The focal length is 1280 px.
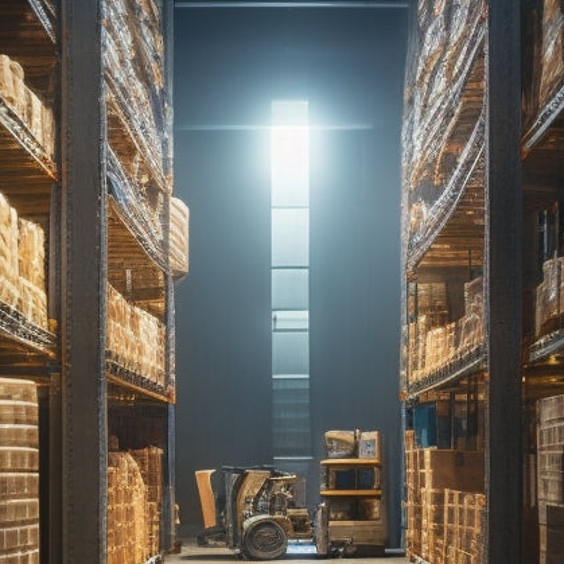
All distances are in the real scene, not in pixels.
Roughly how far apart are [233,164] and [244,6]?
3.14m

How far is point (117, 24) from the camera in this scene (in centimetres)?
1132

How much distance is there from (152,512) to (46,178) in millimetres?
5903

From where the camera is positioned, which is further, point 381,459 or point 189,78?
point 189,78

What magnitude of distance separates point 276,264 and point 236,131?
94.3 inches

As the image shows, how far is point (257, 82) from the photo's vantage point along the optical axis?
21.7 meters

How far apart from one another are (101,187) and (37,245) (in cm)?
94

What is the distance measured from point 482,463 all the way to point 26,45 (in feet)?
18.4

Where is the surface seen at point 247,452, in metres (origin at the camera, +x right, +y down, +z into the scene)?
(-0.58, 2.84, 21.46)

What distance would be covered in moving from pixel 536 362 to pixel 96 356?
10.6ft

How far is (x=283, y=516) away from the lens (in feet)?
56.2

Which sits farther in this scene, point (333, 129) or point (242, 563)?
point (333, 129)

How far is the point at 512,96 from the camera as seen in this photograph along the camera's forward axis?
9.39m

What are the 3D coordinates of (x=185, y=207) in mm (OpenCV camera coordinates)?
(-1278, -977, 16922)

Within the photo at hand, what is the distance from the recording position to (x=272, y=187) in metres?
22.2

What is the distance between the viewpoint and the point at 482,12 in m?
9.78

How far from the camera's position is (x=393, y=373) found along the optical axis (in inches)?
846

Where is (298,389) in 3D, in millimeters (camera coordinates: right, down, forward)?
(275, 1827, 21876)

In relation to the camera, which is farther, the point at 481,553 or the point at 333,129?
the point at 333,129

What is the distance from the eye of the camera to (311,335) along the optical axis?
21816 millimetres

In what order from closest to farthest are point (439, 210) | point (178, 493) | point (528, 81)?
point (528, 81) → point (439, 210) → point (178, 493)

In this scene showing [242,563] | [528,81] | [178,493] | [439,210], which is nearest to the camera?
[528,81]

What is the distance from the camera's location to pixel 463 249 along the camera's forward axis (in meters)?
14.0
